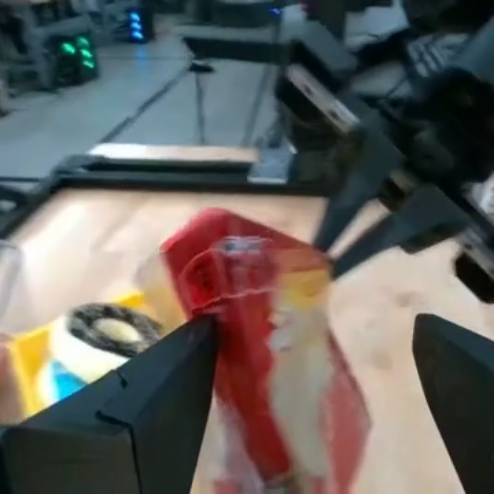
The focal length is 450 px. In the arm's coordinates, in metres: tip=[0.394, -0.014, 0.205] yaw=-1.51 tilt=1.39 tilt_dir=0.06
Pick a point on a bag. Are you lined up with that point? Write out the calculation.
Bag: at (262, 345)
Spot straight below the gripper: (311, 370)
Offset right in the image ≈ -0.013 m
Offset up in the image ≈ -0.003 m
Image right, in the arm's axes = (cos(yaw), sin(yaw)) = (cos(-1.51), sin(-1.51)) = (0.061, -0.998)
Image up, in the arm's axes = (-sin(yaw), cos(yaw)) = (0.998, 0.061)
Move = offset right * image right + offset up * image up = -0.013 * (0.061, -0.998) + (-0.003) * (0.998, 0.061) = (-0.004, 0.013) m
New position = tip + move = (0.394, -0.014) + (-0.004, 0.013) = (0.390, -0.001) m
Length of the move = sqrt((-0.004)^2 + 0.013^2) = 0.014 m
Lined up (within 0.02 m)? 0.014 < 0.02, so yes
